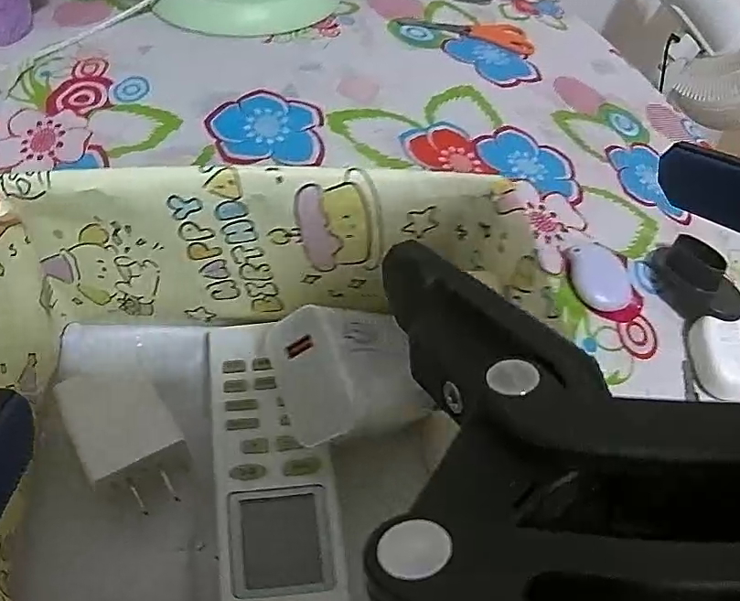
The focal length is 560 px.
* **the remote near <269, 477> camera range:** 7.6 inches.
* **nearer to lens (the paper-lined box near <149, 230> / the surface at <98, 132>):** The paper-lined box near <149, 230>.
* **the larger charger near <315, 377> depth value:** 7.5 inches.
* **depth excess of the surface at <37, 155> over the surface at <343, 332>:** 4.0 inches.
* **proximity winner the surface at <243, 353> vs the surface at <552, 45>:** The surface at <243, 353>.
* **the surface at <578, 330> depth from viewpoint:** 11.5 inches.
